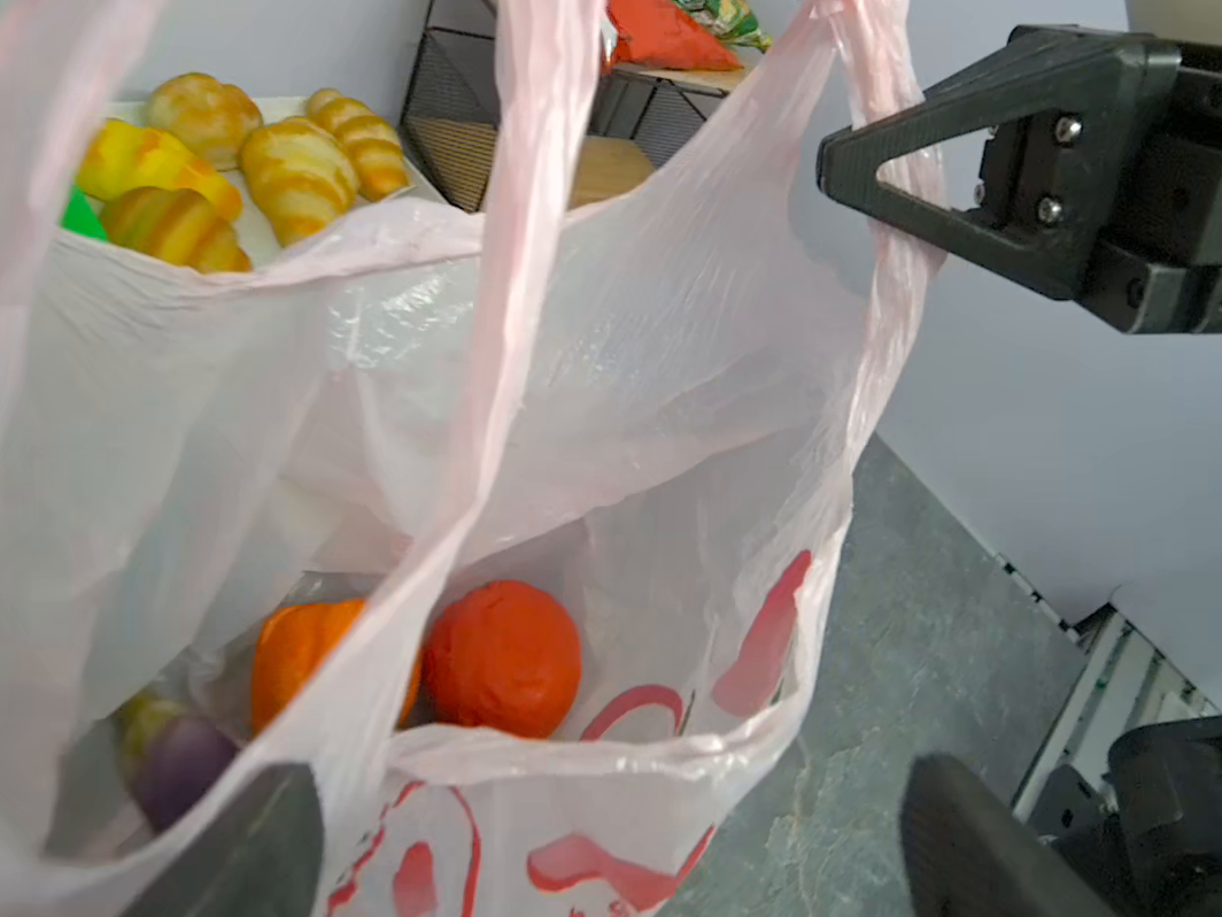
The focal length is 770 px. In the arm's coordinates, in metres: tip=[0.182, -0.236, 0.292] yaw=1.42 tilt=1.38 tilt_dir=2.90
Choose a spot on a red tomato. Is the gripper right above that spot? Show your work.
Red tomato: pixel (502, 657)
Where the gripper would land: below the image
Gap right in the image ≈ 0.059 m
Gap up in the image ≈ 0.161 m
Image right, in the arm's axes = (cos(yaw), sin(yaw)) = (cos(1.42), sin(1.42)) = (0.150, 0.989)
Image up, in the arm's axes = (-sin(yaw), cos(yaw)) = (-0.989, 0.150)
Move = gap right × image right + gap up × image up = 0.059 × (0.150, 0.989) + 0.161 × (-0.989, 0.150) = (-0.150, 0.083) m
New position = tip + move = (0.182, -0.236) + (-0.150, 0.083) = (0.032, -0.153) m
Length of the move = √((-0.150)² + 0.083²) = 0.171 m
Lined up (within 0.02 m)? 0.171 ≥ 0.02, so no
